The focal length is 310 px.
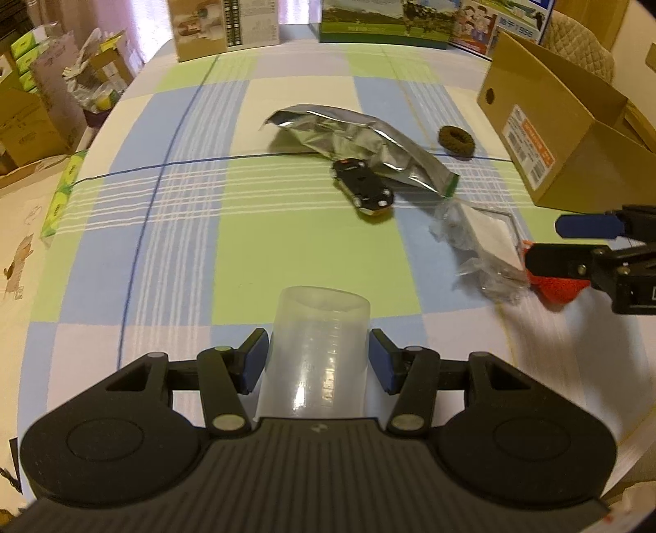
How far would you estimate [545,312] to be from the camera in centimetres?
21.1

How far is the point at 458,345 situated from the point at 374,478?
0.18 meters

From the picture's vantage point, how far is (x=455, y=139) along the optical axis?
29.3 centimetres

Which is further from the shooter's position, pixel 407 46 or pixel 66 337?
pixel 407 46

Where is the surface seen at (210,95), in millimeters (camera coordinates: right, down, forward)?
(-146, -221, 345)

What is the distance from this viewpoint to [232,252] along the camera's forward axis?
0.23 metres

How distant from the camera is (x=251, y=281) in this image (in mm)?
217

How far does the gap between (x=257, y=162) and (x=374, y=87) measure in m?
0.21

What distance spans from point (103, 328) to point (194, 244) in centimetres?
10.1

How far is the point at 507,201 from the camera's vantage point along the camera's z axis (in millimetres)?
273

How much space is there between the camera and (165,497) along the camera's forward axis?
0.04m

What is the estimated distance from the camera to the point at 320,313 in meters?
0.15

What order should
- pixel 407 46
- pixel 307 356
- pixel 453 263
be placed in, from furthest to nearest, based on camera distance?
pixel 407 46 > pixel 453 263 > pixel 307 356

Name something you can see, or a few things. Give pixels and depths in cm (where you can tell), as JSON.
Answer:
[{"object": "silver foil pouch", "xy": [365, 143], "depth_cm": 24.4}, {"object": "black toy car", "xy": [363, 186], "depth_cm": 24.3}, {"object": "translucent plastic cup", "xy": [317, 348], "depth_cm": 13.7}, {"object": "brown hair tie", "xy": [456, 139]}, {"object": "open cardboard box", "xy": [566, 135], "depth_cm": 20.7}]

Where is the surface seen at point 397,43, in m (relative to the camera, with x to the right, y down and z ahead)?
(0.148, -0.419, 0.464)

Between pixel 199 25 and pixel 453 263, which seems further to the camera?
pixel 199 25

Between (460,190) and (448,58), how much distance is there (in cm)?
39.0

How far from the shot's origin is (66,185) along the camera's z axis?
0.50m
